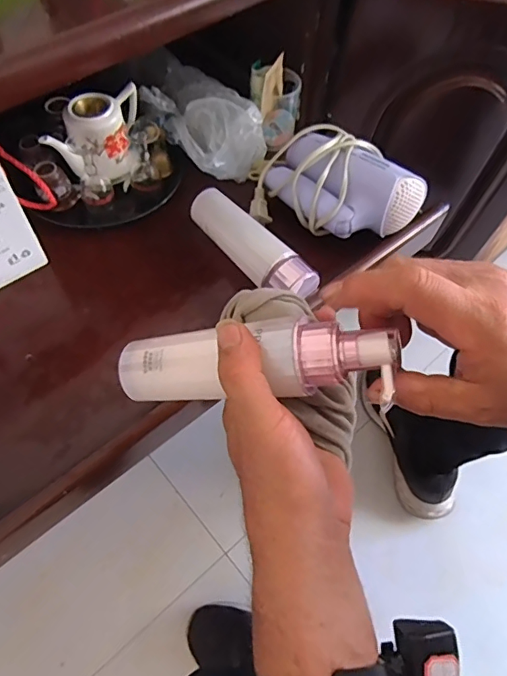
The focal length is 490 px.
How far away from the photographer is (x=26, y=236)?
0.488 m

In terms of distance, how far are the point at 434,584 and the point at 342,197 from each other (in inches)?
25.46

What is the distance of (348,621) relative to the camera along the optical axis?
25.2 centimetres

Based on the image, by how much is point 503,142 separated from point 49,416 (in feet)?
2.288

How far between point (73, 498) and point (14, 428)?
0.293 feet

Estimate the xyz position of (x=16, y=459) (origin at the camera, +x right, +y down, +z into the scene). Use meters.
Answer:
(-0.205, 0.105, 0.422)

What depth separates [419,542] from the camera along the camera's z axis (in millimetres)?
816

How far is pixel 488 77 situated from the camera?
59.9 centimetres

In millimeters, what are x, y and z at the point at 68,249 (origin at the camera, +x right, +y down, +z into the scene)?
(-200, -95, 528)

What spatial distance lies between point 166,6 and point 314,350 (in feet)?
1.163

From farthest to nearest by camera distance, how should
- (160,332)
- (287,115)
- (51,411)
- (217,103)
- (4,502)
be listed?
1. (287,115)
2. (217,103)
3. (160,332)
4. (51,411)
5. (4,502)

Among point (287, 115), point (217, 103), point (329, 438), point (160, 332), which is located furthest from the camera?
point (287, 115)

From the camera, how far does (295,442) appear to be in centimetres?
26.1

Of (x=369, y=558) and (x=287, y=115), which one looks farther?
(x=369, y=558)

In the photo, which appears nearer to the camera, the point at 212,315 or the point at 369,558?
the point at 212,315

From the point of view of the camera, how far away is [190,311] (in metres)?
0.500

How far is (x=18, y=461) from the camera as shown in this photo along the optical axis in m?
0.421

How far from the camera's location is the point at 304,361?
272mm

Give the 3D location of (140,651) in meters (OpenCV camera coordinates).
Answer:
(-0.175, 0.484, 0.754)

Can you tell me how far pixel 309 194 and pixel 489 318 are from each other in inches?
13.08

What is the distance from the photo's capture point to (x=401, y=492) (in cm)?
83.8

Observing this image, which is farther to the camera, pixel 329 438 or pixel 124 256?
pixel 124 256

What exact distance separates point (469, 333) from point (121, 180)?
1.531 ft
